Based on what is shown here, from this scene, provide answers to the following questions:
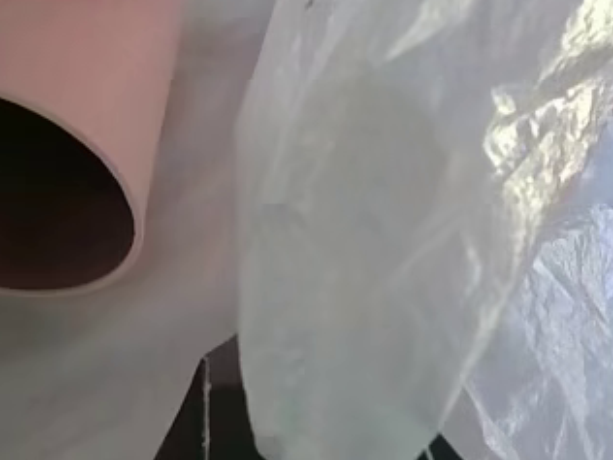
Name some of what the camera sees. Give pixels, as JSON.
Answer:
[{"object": "thin translucent white plastic bag", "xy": [445, 179]}]

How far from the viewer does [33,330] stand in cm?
20.0

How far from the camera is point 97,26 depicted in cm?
18.2

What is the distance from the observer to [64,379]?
0.194 metres

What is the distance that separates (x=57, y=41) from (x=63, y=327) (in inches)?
3.04

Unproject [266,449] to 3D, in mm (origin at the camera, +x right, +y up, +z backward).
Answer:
(-3, -19, -64)

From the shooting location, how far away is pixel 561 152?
0.080 metres

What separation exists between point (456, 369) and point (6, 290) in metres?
0.160

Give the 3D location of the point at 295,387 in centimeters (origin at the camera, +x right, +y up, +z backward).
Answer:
(-0.1, -1.3, -6.5)

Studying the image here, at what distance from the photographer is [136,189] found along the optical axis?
0.176 meters

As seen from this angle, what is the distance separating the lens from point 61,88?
0.161 meters

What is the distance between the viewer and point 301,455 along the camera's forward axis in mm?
62

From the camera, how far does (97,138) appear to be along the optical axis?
0.163 m
